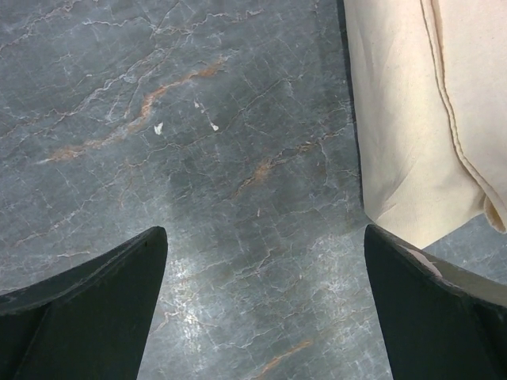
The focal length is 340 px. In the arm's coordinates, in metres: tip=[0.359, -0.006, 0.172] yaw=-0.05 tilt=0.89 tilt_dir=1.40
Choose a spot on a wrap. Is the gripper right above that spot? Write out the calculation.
Wrap: pixel (434, 119)
Going straight down, the gripper lands at: (239, 212)
Offset right in the image ≈ 0.142 m
Offset up in the image ≈ 0.073 m
Image right, in the arm's axes = (cos(yaw), sin(yaw)) = (cos(-0.05), sin(-0.05)) = (0.999, -0.050)
Image up, in the arm's axes = (-sin(yaw), cos(yaw)) = (0.050, 0.999)
Move = offset right · image right + offset up · image up = 0.142 · (0.999, -0.050) + 0.073 · (0.050, 0.999) = (0.146, 0.066) m
New position = tip + move = (0.359, -0.006) + (0.146, 0.066) = (0.505, 0.060) m
Distance to move = √(0.146² + 0.066²) = 0.160 m
Lined up (within 0.02 m)? 0.160 ≥ 0.02, so no
